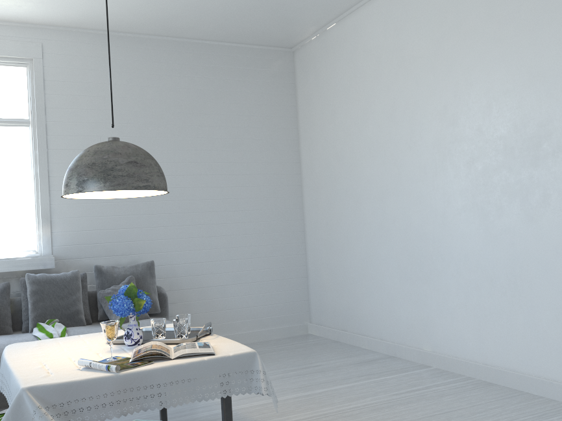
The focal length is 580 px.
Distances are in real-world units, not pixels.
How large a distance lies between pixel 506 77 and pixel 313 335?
399 cm

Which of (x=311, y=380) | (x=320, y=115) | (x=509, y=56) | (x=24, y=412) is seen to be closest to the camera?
(x=24, y=412)

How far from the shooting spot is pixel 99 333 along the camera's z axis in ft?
12.7

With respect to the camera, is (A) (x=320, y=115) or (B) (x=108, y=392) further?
(A) (x=320, y=115)

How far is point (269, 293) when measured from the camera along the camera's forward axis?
7151mm

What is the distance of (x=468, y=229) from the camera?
4.85 metres

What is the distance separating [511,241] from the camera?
14.6 feet

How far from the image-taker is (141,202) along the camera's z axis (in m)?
6.52

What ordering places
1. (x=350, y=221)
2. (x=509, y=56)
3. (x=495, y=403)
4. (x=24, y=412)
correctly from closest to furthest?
(x=24, y=412)
(x=495, y=403)
(x=509, y=56)
(x=350, y=221)

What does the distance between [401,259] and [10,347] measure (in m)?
3.59

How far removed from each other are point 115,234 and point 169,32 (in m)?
2.39

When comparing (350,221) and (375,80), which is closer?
(375,80)

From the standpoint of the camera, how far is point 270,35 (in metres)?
6.91

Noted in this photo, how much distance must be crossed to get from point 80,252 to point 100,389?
3.88 meters

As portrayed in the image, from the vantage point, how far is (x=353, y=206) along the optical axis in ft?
20.9

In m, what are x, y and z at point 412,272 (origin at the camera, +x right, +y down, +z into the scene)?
(1.26, 0.59, 5.52)

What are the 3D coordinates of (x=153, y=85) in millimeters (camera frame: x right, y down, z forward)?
(-1476, -1442, 6656)

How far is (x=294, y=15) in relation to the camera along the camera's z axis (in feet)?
20.7

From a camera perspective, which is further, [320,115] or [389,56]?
[320,115]

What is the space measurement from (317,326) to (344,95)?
283 cm

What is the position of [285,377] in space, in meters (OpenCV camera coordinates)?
(0.04, 1.51, 5.18)

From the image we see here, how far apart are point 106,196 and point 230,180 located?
3505 mm

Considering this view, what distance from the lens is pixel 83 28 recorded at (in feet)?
20.7
